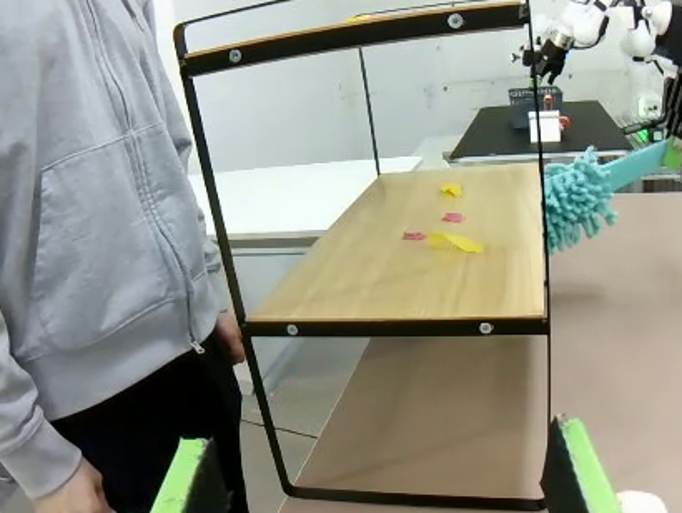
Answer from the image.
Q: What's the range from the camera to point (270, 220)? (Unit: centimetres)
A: 122.6 cm, roughly.
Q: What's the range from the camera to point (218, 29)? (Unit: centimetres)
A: Approximately 35.8 cm.
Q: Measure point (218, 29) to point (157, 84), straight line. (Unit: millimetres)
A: It's about 384 mm.
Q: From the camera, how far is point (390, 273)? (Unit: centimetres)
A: I'd say 43.5 cm.
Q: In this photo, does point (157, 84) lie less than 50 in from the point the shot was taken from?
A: Yes
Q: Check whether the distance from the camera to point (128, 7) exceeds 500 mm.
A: Yes
